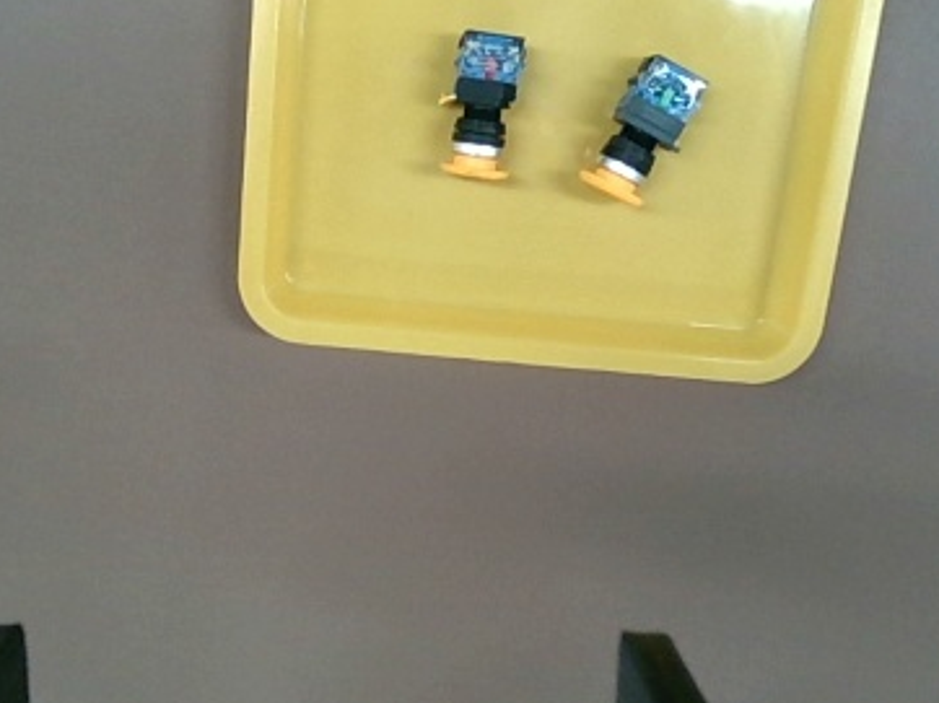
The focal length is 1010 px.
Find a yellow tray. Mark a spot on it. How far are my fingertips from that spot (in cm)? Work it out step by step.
Where the fingertips would meet: pixel (332, 654), depth ≈ 16.4 cm
Yellow tray: pixel (315, 260), depth ≈ 59.6 cm
Forward = object depth - fingertip depth = 59.6 - 16.4 = 43.2 cm
Right of the fingertips ≈ -3.8 cm
Down from the fingertips ≈ -7.7 cm
Total distance = √(forward² + right² + down²) = √(43.2² + (-3.8)² + (-7.7)²) = 44.0 cm
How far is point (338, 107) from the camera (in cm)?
57.5
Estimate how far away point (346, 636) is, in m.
0.65
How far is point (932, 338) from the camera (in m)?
0.60
